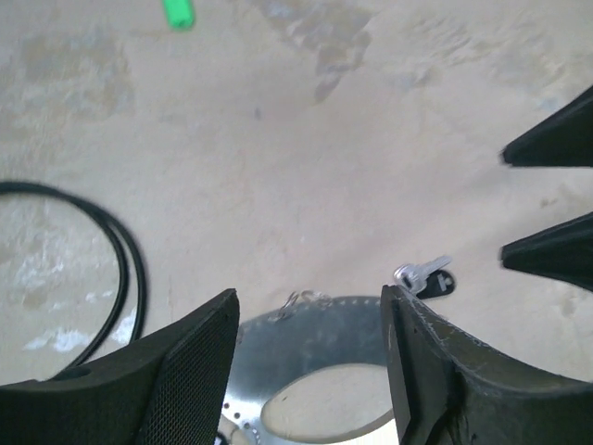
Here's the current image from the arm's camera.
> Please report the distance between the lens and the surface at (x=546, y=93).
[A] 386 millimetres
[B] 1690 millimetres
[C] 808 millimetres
A
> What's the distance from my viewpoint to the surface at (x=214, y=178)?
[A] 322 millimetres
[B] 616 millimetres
A
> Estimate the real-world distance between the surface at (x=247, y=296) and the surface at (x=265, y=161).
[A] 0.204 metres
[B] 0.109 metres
B
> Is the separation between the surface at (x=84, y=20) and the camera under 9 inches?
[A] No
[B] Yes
A
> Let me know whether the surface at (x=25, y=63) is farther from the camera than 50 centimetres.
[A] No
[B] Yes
A
